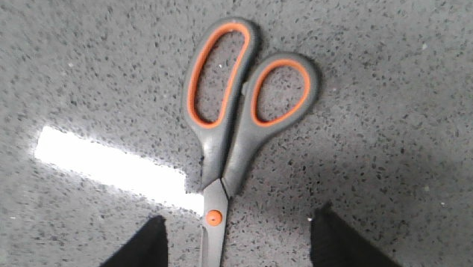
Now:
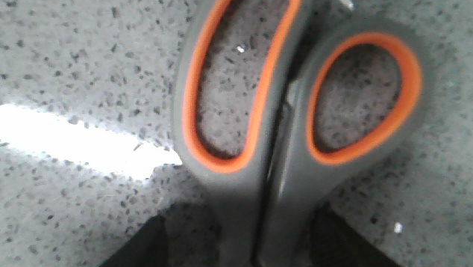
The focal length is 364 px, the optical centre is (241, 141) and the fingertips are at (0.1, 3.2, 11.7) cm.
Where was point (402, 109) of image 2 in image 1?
[302, 99]
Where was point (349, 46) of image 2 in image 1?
[275, 66]
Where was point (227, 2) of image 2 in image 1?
[213, 41]
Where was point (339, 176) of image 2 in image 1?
[268, 133]
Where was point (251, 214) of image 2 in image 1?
[220, 152]
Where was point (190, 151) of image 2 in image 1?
[190, 115]
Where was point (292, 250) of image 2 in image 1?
[242, 173]
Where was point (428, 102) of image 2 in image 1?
[321, 98]
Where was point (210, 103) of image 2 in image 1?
[203, 93]
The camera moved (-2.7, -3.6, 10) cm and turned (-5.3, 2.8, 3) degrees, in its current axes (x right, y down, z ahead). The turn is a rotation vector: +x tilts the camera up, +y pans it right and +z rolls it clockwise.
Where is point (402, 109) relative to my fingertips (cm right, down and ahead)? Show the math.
In image 1: (302, 99)
Lens distortion: small
Without the rotation = (302, 99) rotated by (5.3, -2.8, -3) degrees = (281, 62)
Parallax in x = 281 - 402 = -121 px
Pixels from centre = 281 - 241 = 40 px
Depth = (focal length × move right - pixels from centre × move ahead) / parallax = (364 × (-2.7) - 40 × 10) / (-121) = (-982.8 - 400) / (-121) = -1382.8 / (-121) = 11.4 cm
Right of the camera = (x - centre x) × depth / focal length = (402 - 241) × 11.4 / 364 = 5.0 cm
Down from the camera = (y - centre y) × depth / focal length = (109 - 141) × 11.4 / 364 = -1.0 cm
From the fingertips = (right, down, depth) - fingertips = (5.0, -1.0, 11.4) - (0.1, 3.2, 11.7) = (4.9, -4.2, -0.3) cm
Is that point where the fingertips would close? no
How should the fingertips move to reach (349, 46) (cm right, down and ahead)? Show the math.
In image 1: (275, 66)
Lens distortion: small
Without the rotation = (275, 66) rotated by (5.3, -2.8, -3) degrees = (253, 29)
Parallax in x = 253 - 349 = -96 px
Pixels from centre = 253 - 241 = 12 px
Depth = (focal length × move right - pixels from centre × move ahead) / parallax = (364 × (-2.7) - 12 × 10) / (-96) = (-982.8 - 120) / (-96) = -1102.8 / (-96) = 11.5 cm
Right of the camera = (x - centre x) × depth / focal length = (349 - 241) × 11.5 / 364 = 3.4 cm
Down from the camera = (y - centre y) × depth / focal length = (46 - 141) × 11.5 / 364 = -3.0 cm
From the fingertips = (right, down, depth) - fingertips = (3.4, -3.0, 11.5) - (0.1, 3.2, 11.7) = (3.3, -6.2, -0.2) cm
Is that point where the fingertips would close? no
